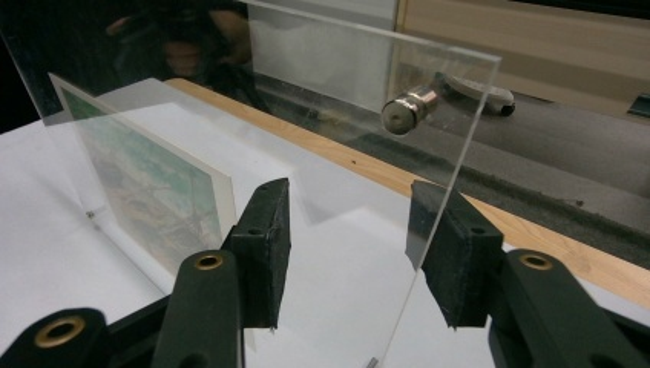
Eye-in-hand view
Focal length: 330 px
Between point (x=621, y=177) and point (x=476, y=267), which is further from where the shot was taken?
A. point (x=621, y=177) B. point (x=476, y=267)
A. point (x=621, y=177)

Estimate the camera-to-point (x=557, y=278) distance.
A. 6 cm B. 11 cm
A. 6 cm

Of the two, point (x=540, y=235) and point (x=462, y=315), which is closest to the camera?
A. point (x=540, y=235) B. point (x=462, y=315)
B. point (x=462, y=315)

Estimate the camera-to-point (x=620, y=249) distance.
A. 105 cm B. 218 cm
A. 105 cm

